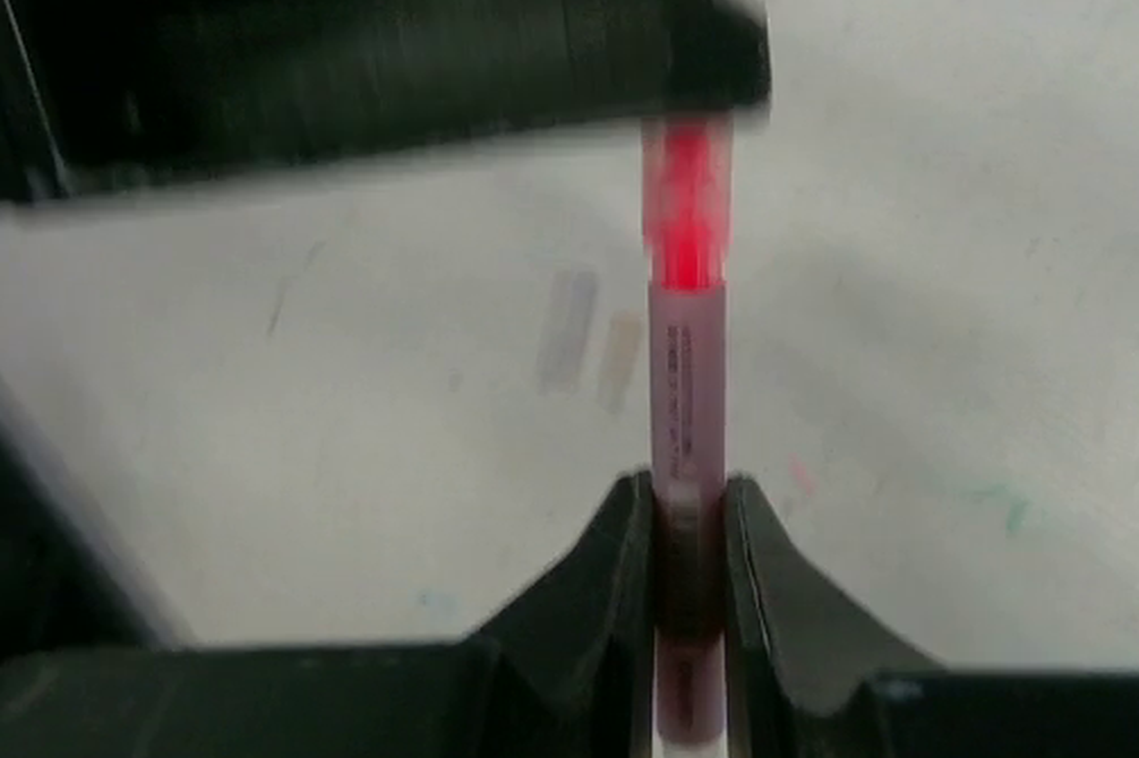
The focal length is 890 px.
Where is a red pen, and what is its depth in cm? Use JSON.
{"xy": [691, 578], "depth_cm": 12.3}
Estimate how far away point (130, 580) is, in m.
0.36
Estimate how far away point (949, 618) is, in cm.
25.9
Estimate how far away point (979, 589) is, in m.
0.26
